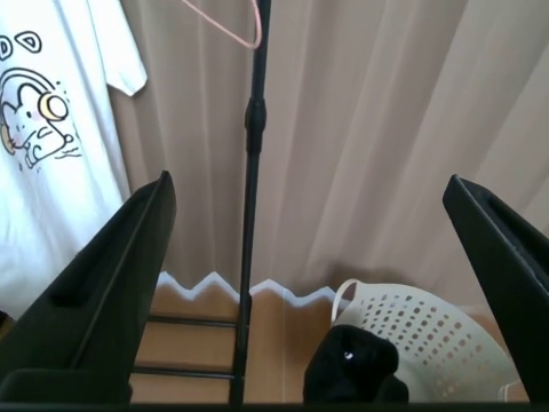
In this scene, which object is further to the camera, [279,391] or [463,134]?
[279,391]

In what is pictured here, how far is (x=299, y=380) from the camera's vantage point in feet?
3.563

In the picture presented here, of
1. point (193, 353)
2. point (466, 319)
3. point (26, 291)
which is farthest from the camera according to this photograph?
point (193, 353)

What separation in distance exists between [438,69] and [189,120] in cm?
53.4

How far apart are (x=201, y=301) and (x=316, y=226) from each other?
49.8cm

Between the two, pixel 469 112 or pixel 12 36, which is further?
pixel 469 112

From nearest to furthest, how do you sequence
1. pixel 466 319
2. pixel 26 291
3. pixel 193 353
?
pixel 26 291 < pixel 466 319 < pixel 193 353

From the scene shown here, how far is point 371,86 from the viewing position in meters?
0.754

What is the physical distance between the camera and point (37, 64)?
1.977 ft

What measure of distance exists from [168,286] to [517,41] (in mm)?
1172

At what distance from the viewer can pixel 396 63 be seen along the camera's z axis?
28.91 inches

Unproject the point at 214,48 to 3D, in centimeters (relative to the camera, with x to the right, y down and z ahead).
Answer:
(-12.0, -31.4, 74.4)

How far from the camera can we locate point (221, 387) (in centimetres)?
104.7

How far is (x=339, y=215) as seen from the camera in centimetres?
102.5

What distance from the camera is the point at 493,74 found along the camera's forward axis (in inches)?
29.04

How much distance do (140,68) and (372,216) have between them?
26.50 inches

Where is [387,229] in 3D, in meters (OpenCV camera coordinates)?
(0.312, 0.064, 1.029)

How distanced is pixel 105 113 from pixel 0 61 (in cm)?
18.6

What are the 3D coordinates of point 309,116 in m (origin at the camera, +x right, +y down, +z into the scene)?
(0.079, -0.204, 0.844)

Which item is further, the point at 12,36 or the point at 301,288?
the point at 301,288

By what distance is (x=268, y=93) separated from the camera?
0.781 m

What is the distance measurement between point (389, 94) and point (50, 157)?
27.31 inches

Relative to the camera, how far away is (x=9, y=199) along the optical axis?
2.094 ft
